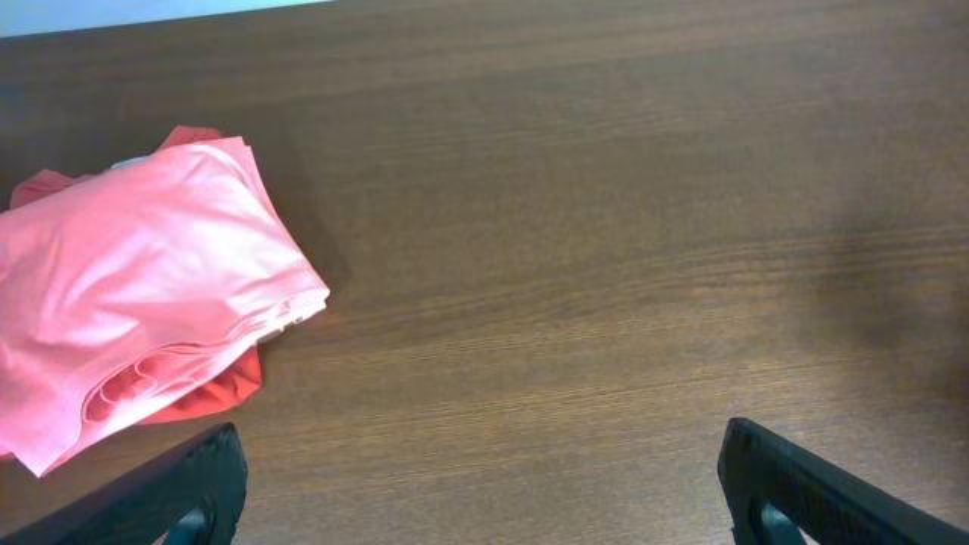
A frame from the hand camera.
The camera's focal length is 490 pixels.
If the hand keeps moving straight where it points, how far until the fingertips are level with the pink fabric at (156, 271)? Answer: around 0.222 m
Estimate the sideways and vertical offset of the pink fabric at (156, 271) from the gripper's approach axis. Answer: 0.220 m to the left, 0.070 m down
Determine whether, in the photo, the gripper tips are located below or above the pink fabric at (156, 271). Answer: below
